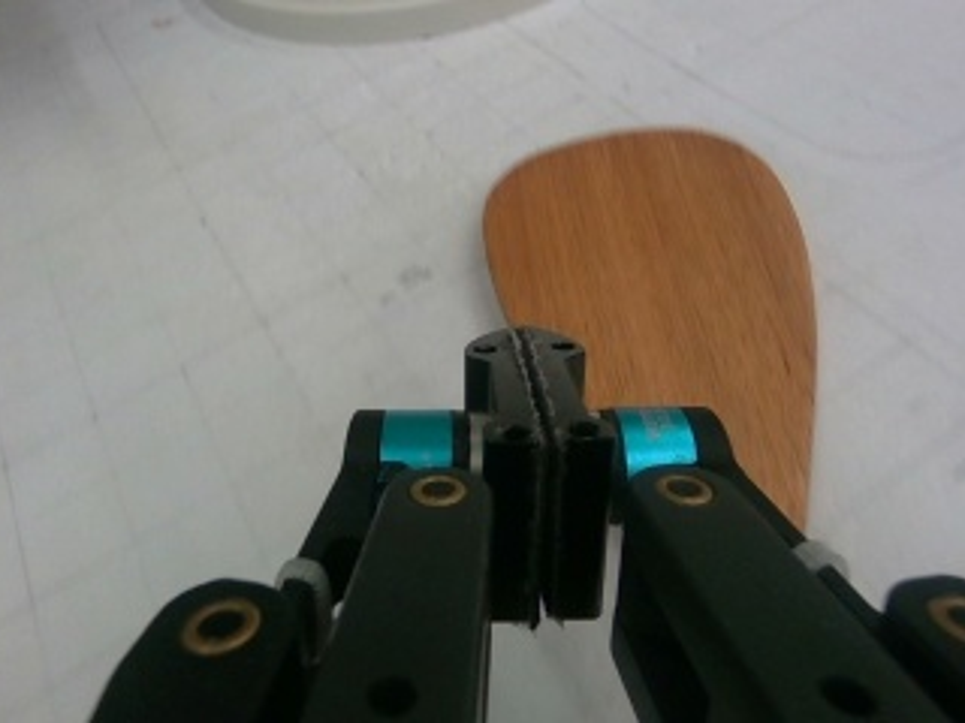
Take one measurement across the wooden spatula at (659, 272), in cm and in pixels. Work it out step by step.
Real span: about 9.3 cm
Opposite edges: (498, 182), (815, 361)
Apparent span = sqrt((815 - 498)^2 + (361 - 182)^2) = 364 px
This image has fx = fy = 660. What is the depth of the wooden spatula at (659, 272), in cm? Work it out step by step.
Distance from the camera = focal length * real span / apparent span = 660 * 9.3 / 364 = 16.9 cm
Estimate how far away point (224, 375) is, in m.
0.165
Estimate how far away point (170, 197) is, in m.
0.208
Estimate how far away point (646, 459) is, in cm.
7.5
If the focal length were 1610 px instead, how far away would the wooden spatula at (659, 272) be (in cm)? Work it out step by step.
Distance from the camera = focal length * real span / apparent span = 1610 * 9.3 / 364 = 41.1 cm
